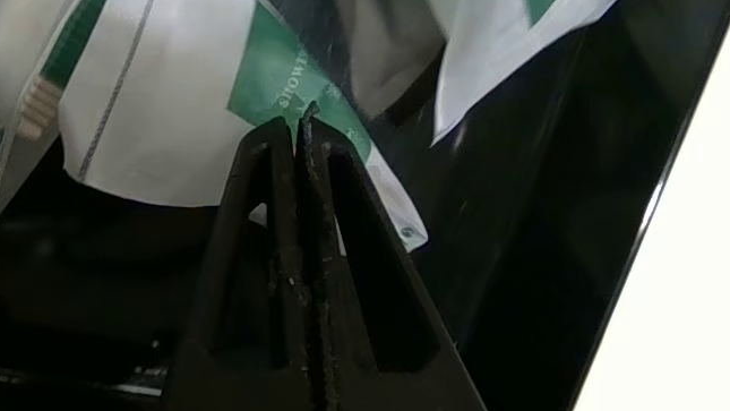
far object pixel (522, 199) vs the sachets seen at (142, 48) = pixel (522, 199)
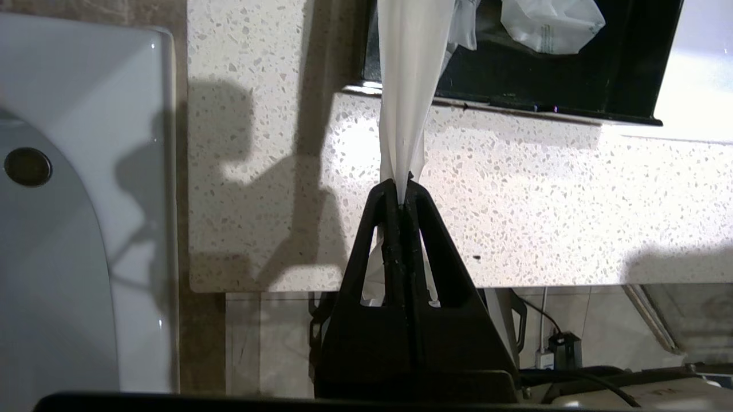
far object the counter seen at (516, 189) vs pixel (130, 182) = pixel (130, 182)
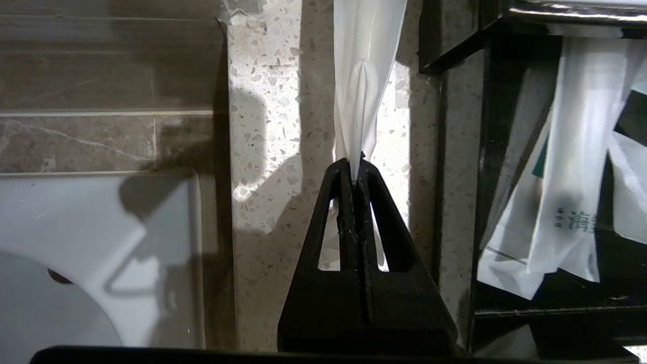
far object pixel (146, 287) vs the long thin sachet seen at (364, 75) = pixel (146, 287)
